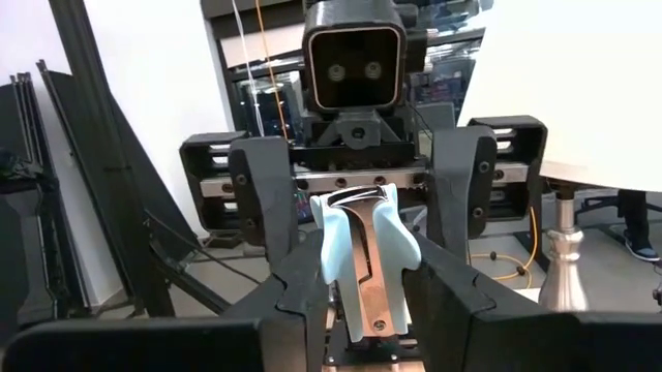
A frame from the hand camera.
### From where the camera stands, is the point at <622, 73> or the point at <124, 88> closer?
the point at <622, 73>

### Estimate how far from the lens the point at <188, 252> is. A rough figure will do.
338 cm

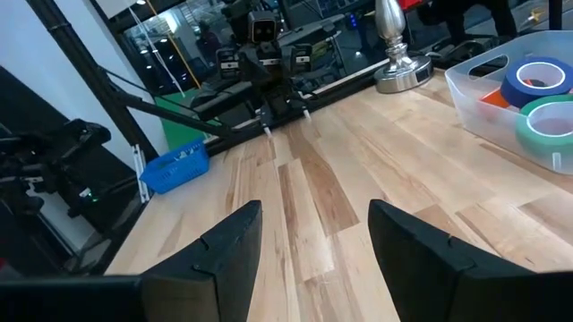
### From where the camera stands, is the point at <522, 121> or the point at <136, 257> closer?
the point at <522, 121>

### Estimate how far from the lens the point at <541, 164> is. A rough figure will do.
30 cm

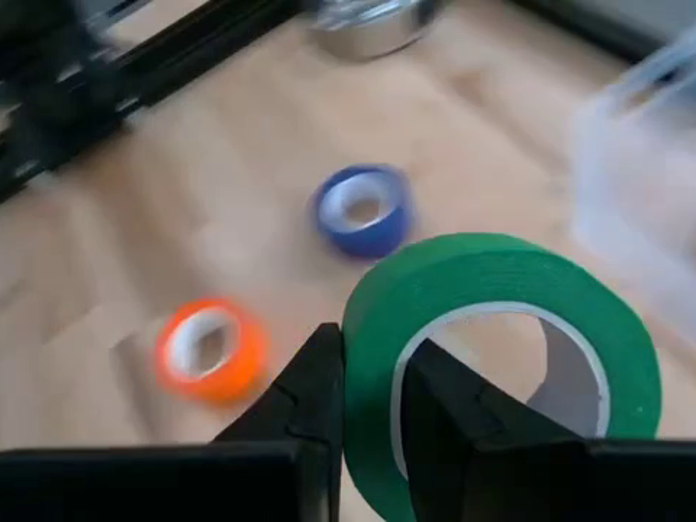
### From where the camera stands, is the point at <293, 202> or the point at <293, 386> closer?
the point at <293, 386>

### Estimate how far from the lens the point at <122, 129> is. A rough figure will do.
44 cm

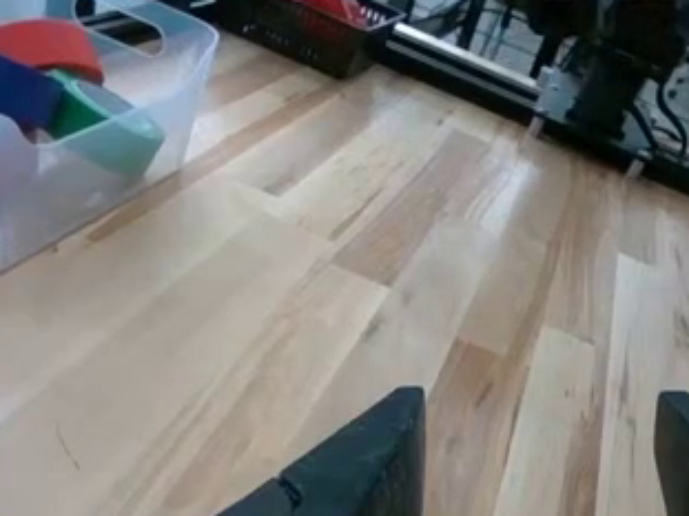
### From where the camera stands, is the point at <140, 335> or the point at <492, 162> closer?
the point at <140, 335>

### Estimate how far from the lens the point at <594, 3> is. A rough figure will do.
51 cm

